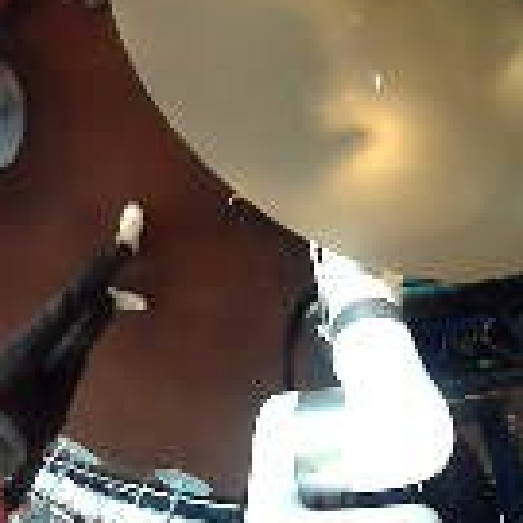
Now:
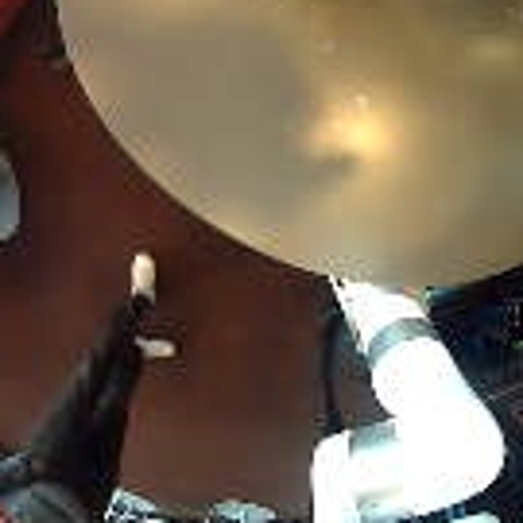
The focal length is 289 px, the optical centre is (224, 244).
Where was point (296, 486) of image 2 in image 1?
[239, 464]
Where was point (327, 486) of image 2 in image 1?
[268, 442]
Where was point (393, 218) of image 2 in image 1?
[383, 202]
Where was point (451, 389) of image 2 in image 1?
[411, 371]
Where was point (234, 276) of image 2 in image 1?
[219, 246]
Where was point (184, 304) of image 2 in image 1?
[163, 263]
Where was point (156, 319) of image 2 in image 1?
[135, 273]
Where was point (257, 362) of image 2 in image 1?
[224, 334]
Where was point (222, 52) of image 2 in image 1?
[254, 8]
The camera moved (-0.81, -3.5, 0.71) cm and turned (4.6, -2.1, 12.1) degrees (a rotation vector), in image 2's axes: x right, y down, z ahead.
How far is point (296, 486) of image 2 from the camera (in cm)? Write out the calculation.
Match in image 1: (239, 464)
Lens distortion: too large to triangulate
Depth by eye ≈ 191.4 cm
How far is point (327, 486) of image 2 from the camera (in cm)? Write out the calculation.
Match in image 1: (268, 442)
Lens distortion: too large to triangulate
Depth by eye ≈ 17.8 cm
